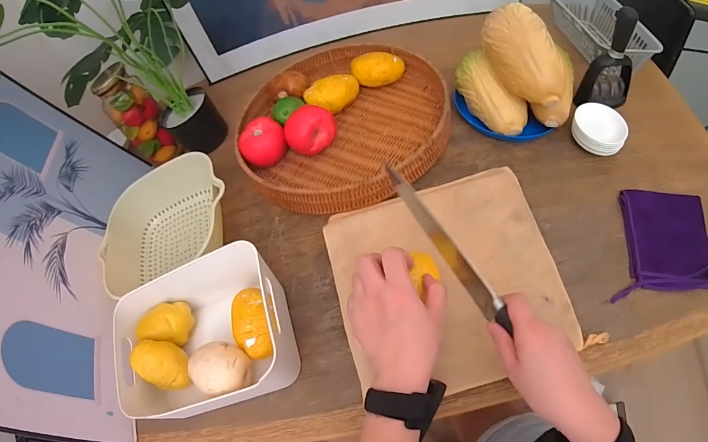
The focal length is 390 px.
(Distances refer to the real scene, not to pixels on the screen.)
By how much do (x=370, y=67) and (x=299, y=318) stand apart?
0.421 meters

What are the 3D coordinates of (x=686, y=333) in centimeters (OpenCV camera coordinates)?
(43.0, 12.9, 35.7)

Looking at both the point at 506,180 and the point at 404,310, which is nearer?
the point at 404,310

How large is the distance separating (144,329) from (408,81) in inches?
22.74

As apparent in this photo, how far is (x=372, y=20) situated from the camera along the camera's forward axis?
739 millimetres

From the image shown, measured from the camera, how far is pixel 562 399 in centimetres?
26.8

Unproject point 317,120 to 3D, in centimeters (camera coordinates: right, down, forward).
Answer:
(-5.5, -14.7, 56.0)

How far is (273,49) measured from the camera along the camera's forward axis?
30.67 inches

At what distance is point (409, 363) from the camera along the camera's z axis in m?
0.332

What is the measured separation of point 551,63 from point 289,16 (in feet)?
1.723

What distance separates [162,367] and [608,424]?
0.497 m

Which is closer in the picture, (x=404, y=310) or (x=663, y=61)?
(x=404, y=310)

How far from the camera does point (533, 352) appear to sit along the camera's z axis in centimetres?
29.5

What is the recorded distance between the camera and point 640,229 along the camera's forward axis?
0.427 metres

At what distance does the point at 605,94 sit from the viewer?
543 mm

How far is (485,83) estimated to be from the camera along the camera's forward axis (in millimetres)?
532

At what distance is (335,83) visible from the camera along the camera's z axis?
618mm

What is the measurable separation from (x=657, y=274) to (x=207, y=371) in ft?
1.891

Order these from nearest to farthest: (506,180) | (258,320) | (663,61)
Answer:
(258,320), (506,180), (663,61)

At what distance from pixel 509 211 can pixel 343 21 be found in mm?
538

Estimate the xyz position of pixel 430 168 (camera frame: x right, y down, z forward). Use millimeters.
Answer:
(110, -78, 565)

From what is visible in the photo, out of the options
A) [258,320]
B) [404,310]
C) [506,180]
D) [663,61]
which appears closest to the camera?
[404,310]

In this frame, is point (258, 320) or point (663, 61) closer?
point (258, 320)
